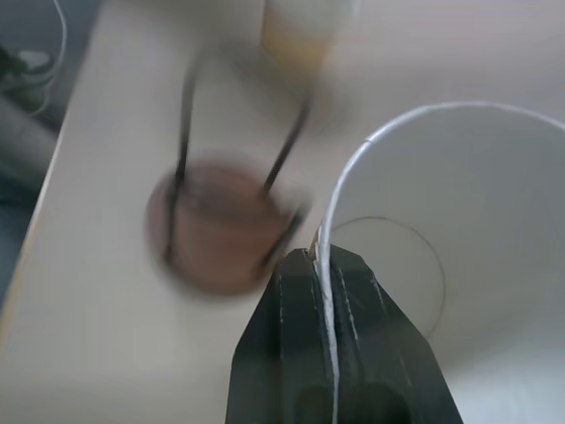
<question>What distance separates the spot at 31,282 from the camera?</question>
<answer>about 0.242 m</answer>
<question>Camera-to-spot at 319,348 range?</question>
<answer>about 0.060 m</answer>
<question>Less than 0.1 m between the lens and the spot at 299,332? Return a boolean.</question>
<answer>true</answer>
